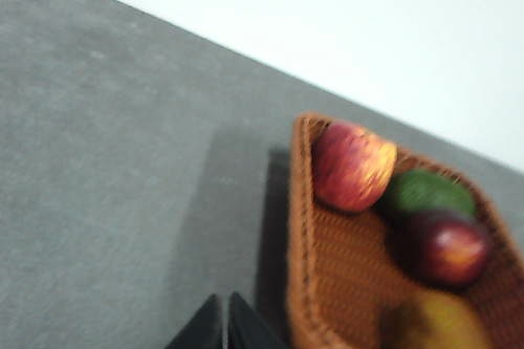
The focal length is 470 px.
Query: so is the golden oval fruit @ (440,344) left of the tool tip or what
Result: no
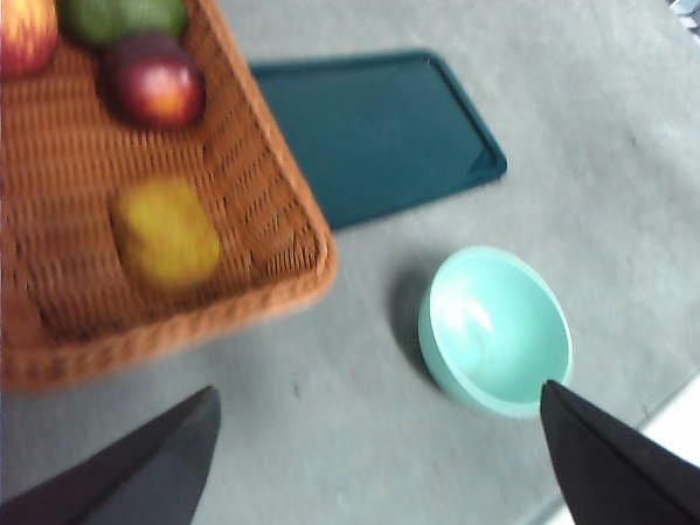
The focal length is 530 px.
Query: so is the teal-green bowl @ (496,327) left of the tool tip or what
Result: no
